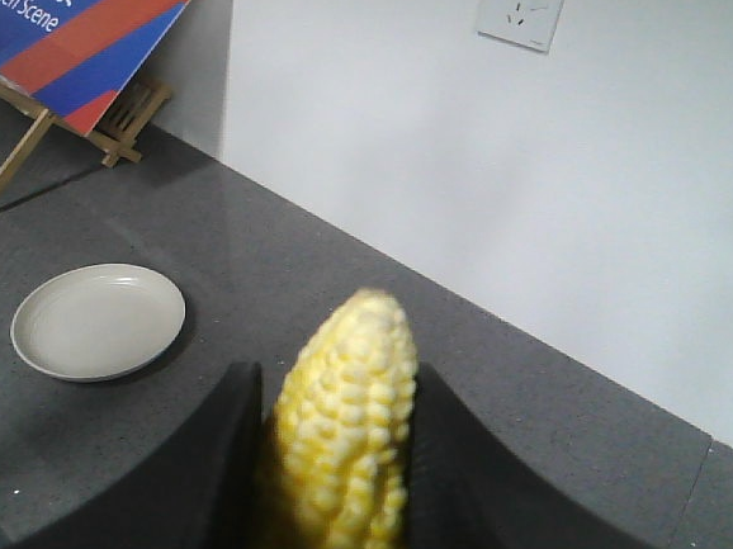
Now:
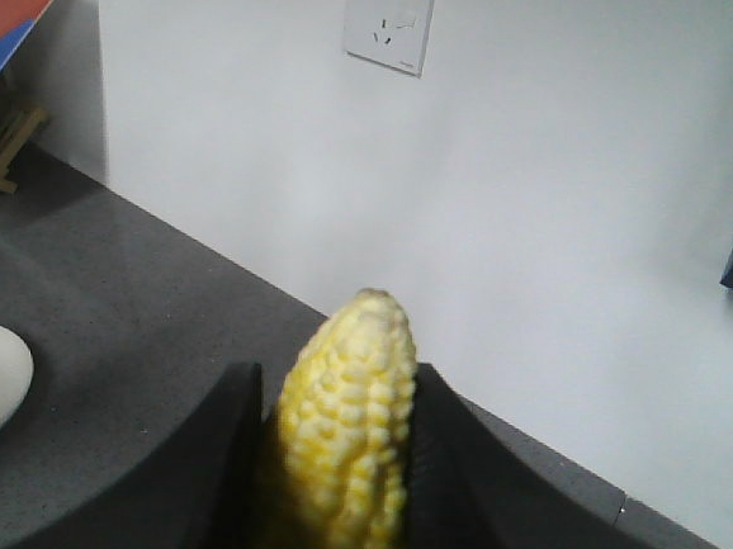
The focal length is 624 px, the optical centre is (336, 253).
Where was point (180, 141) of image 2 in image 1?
[300, 117]
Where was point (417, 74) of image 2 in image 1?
[546, 51]
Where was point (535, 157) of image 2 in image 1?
[655, 129]
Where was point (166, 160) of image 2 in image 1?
[283, 135]
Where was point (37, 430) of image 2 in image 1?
[191, 356]
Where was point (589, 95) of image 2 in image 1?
[711, 73]
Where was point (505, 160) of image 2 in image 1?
[625, 132]
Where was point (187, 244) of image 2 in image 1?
[297, 212]
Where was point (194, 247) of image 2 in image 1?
[304, 215]
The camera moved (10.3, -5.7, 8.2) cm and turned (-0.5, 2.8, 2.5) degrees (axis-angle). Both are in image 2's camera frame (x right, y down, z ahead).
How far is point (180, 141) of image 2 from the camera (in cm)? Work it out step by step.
In image 1: (300, 117)
Lens distortion: small
With the camera's turn undone = (300, 117) rotated by (0.5, -2.8, -2.5) degrees = (263, 113)
Disparity in x = 263 - 180 = 83 px
Pixels from centre = 263 - 336 = -73 px
Depth = (focal length * move right - pixels from centre * move ahead) / disparity = (624 * 10.3 - (-73) * 8.2) / 83 = (6427.2 - (-598.6)) / 83 = 7025.8 / 83 = 84.6 cm
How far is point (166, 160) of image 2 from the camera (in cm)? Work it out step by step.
In image 1: (283, 135)
Lens distortion: small
With the camera's turn undone = (283, 135) rotated by (0.5, -2.8, -2.5) degrees = (247, 132)
Disparity in x = 247 - 166 = 81 px
Pixels from centre = 247 - 336 = -89 px
Depth = (focal length * move right - pixels from centre * move ahead) / disparity = (624 * 10.3 - (-89) * 8.2) / 81 = (6427.2 - (-729.8)) / 81 = 7157 / 81 = 88.4 cm
